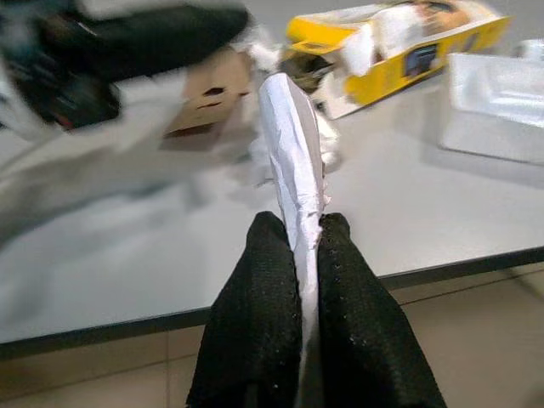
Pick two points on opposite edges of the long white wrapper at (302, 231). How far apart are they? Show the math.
Actual size ≈ 7.3 cm
Edges: (284, 74), (320, 376)
Size in the image = √((320 − 284)² + (376 − 74)²) = 304 px
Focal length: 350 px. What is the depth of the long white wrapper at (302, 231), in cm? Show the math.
Depth = focal length × actual size ÷ size in the image = 350 × 7.3 ÷ 304 = 8.4 cm
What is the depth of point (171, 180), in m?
0.229
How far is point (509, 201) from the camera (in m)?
0.201
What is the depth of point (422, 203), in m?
0.204
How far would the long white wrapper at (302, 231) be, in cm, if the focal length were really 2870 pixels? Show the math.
Depth = focal length × actual size ÷ size in the image = 2870 × 7.3 ÷ 304 = 68.9 cm
